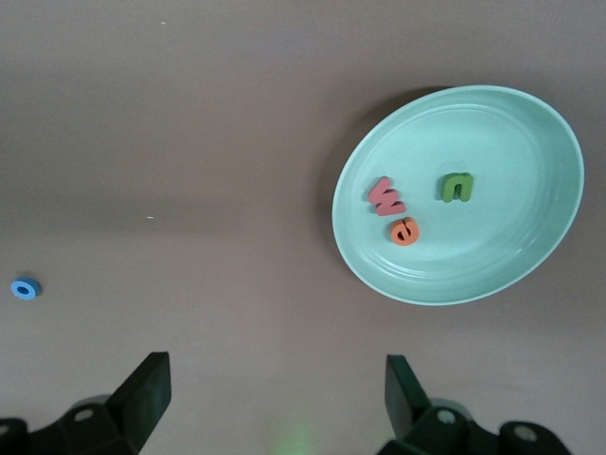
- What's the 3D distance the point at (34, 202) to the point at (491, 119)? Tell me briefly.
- Best guess: 40.1 centimetres.
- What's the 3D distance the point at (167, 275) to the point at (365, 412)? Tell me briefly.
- Best guess: 31.0 centimetres.
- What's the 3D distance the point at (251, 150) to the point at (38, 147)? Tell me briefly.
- Best guess: 18.2 centimetres.
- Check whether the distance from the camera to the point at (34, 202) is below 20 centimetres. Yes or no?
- no
